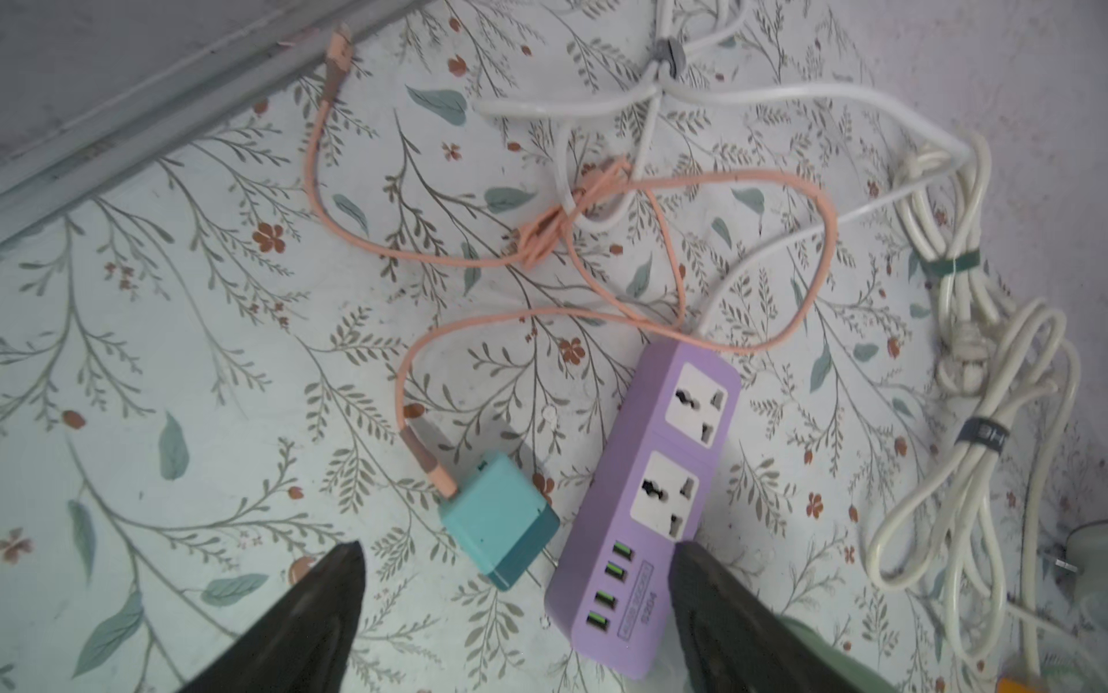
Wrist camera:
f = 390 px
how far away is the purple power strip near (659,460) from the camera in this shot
approximately 19.2 cm
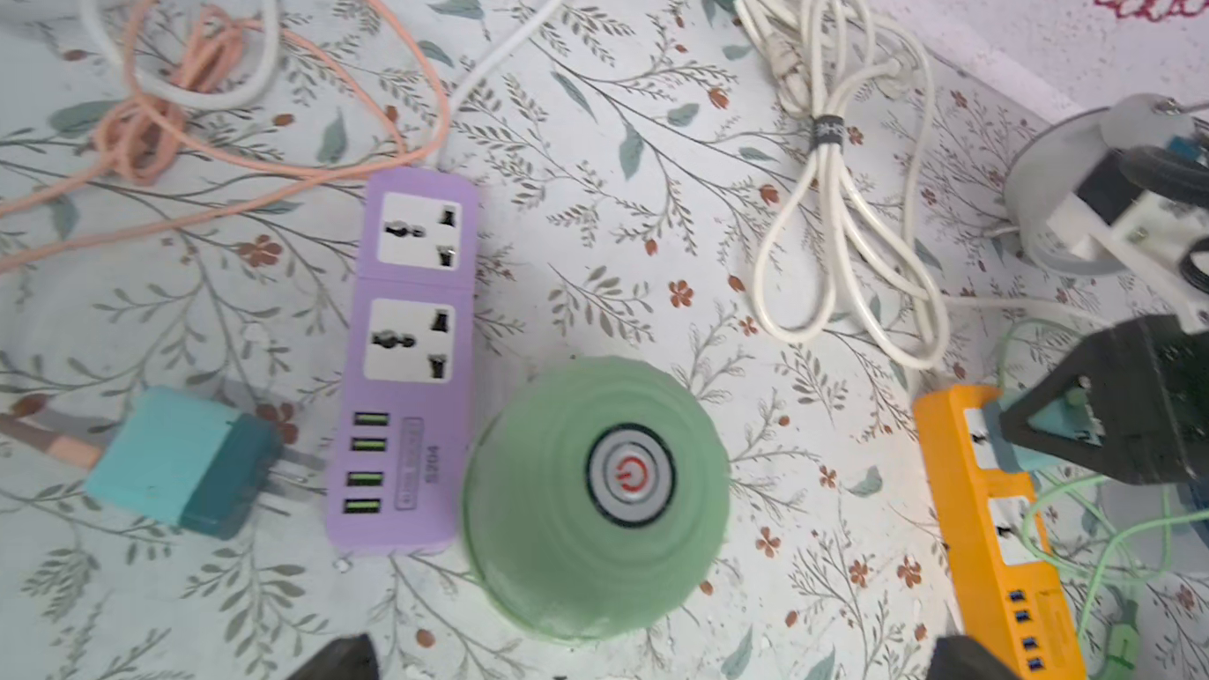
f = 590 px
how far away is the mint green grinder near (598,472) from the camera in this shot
approximately 17.2 cm
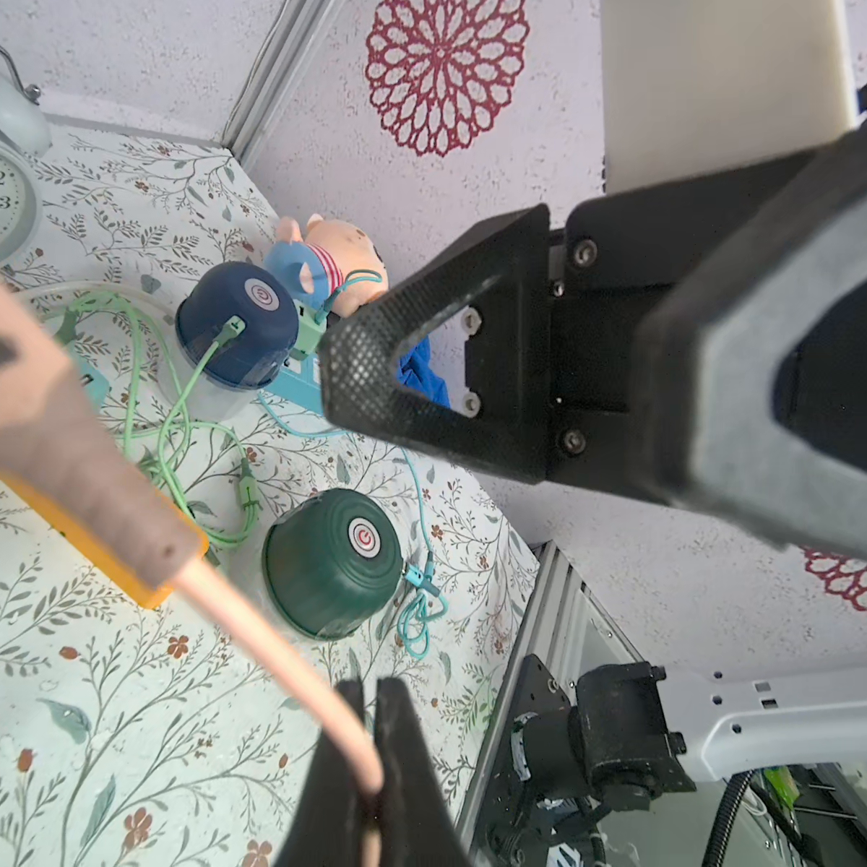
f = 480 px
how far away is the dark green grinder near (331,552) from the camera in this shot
approximately 29.3 cm
